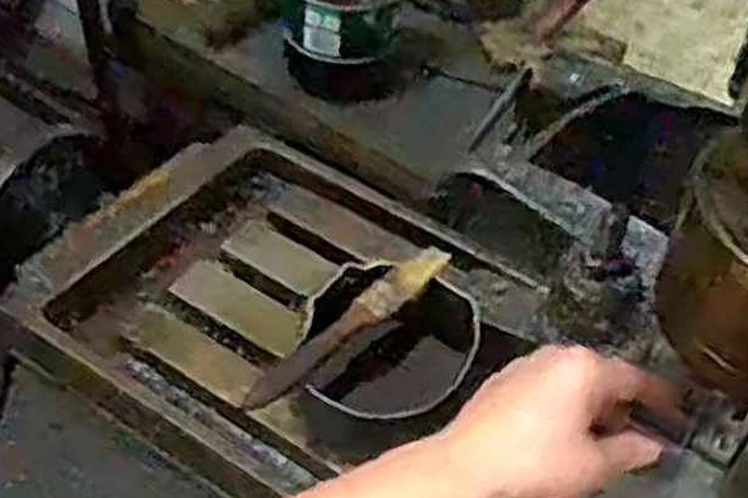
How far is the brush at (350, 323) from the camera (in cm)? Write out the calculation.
Edge pixels: (248, 411), (441, 252)
Real size across the view ≈ 14.2 cm
Apparent size = √((441 − 248)² + (411 − 252)²) = 250 px
Focal length ≈ 980 px
Distance from the camera = focal length × real size ÷ apparent size = 980 × 14.2 ÷ 250 = 55.7 cm
